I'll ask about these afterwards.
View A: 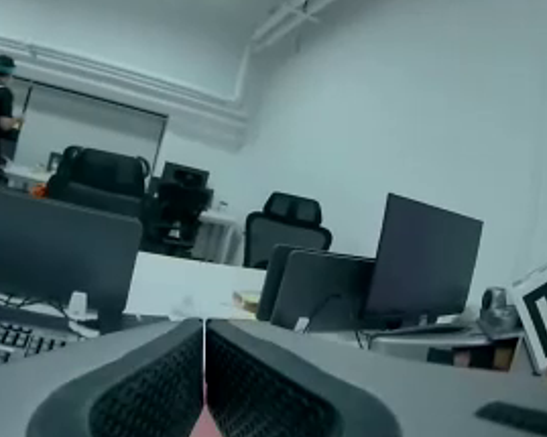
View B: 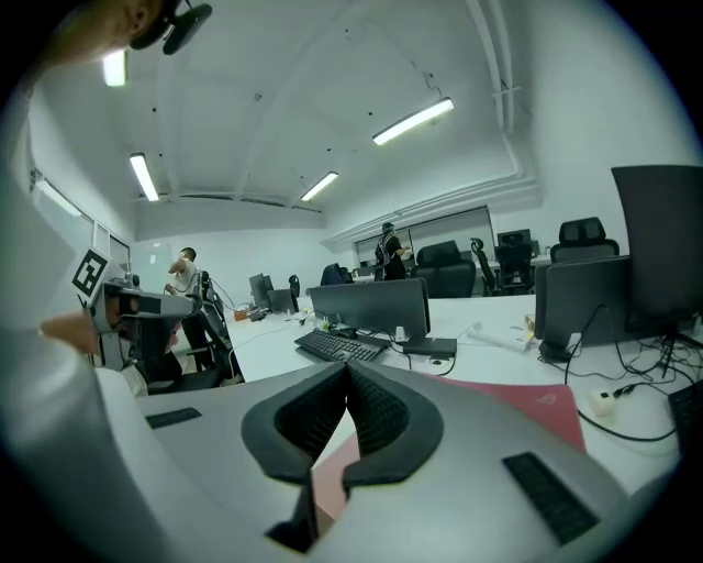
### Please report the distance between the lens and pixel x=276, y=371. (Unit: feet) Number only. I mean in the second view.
1.9

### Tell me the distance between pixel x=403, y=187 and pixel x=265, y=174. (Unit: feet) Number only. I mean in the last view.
10.1

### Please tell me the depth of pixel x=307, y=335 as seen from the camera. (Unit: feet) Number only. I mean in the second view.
2.6

